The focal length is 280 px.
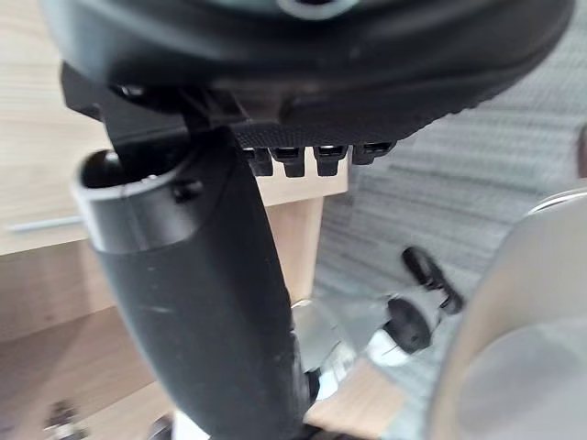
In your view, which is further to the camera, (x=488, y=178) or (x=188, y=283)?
(x=488, y=178)

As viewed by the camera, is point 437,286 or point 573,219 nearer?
point 573,219

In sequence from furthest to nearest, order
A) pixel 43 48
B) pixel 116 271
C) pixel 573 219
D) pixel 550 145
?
pixel 550 145 → pixel 43 48 → pixel 573 219 → pixel 116 271

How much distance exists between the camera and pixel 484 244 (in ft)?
2.087

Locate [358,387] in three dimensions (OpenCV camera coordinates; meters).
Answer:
(0.151, 0.426, 0.717)

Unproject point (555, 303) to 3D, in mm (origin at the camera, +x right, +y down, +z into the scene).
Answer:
(138, 43, 148)

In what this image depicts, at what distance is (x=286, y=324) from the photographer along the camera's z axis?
0.067 meters

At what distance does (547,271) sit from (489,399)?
84 mm

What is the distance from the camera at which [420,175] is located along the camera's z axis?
27.64 inches

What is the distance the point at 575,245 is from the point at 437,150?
1.826 ft

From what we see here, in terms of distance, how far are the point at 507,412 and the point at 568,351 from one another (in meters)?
0.041

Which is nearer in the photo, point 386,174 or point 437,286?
point 437,286

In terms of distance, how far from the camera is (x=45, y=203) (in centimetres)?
38.5

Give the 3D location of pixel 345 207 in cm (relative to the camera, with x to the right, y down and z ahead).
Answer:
(14.6, -5.2, 89.0)

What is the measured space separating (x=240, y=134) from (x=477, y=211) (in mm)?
703

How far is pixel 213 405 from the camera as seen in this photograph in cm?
6.1

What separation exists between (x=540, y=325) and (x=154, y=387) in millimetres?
714

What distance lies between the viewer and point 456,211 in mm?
662

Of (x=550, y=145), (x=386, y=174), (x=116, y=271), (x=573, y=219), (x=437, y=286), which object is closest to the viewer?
(x=116, y=271)

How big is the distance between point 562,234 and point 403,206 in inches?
23.14

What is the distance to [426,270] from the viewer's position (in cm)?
68.7

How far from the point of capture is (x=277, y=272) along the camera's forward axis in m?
0.065

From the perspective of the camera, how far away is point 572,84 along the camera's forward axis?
48.6cm
